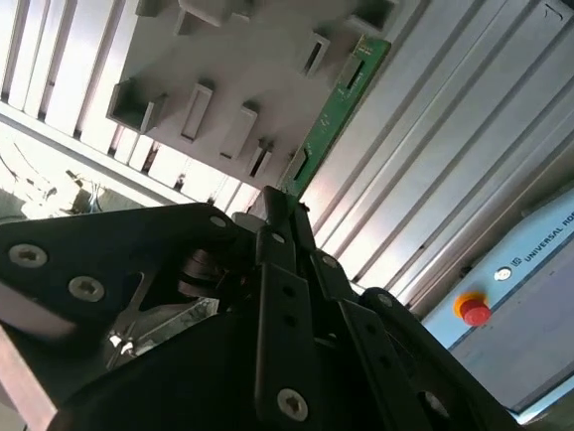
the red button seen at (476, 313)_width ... 30 millimetres
